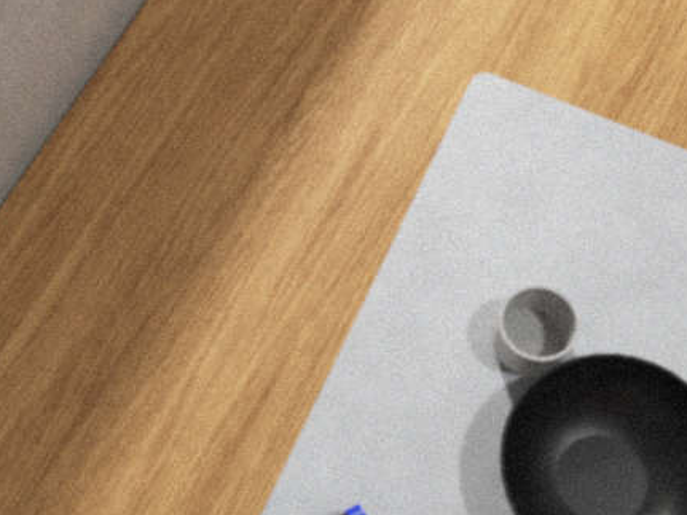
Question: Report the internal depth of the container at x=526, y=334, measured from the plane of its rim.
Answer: Approx. 4.7 cm

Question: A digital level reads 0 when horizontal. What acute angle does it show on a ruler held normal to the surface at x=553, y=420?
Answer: Approx. 55 degrees

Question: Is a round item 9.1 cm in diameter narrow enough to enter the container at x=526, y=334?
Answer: Nope

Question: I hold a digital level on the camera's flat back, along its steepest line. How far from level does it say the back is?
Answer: Approx. 22 degrees

